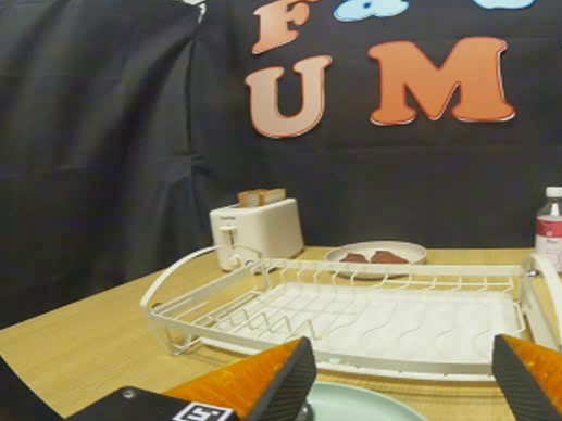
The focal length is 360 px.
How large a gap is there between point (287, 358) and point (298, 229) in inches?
27.66

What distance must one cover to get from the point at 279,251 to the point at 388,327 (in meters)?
0.378

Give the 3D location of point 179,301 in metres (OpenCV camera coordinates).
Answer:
(-0.136, 0.128, 0.433)

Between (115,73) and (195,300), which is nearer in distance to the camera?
(195,300)

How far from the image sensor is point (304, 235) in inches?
38.85

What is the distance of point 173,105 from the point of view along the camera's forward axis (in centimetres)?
114.8

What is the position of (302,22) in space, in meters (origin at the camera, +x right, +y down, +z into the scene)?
(0.020, -0.664, 0.964)

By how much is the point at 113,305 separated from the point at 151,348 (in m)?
0.246

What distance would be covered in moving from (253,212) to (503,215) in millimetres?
551

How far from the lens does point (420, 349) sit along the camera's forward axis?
1.102 feet

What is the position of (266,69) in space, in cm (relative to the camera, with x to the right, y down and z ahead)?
(-7.0, -49.3, 103.2)

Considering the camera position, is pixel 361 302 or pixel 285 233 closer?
pixel 361 302

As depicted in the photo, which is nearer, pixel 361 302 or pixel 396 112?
pixel 361 302

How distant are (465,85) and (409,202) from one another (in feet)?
1.187

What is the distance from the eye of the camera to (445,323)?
1.246 ft

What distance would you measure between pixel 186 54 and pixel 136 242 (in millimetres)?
772

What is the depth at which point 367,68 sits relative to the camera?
0.854 meters

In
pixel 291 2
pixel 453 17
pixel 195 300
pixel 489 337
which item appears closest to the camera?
pixel 489 337

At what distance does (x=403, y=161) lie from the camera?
0.815 m

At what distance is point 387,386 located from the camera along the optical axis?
0.958 feet

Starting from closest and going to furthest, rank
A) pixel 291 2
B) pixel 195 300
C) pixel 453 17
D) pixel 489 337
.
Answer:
1. pixel 489 337
2. pixel 195 300
3. pixel 453 17
4. pixel 291 2

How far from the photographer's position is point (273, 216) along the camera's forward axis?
730 millimetres

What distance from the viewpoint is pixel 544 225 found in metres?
0.449
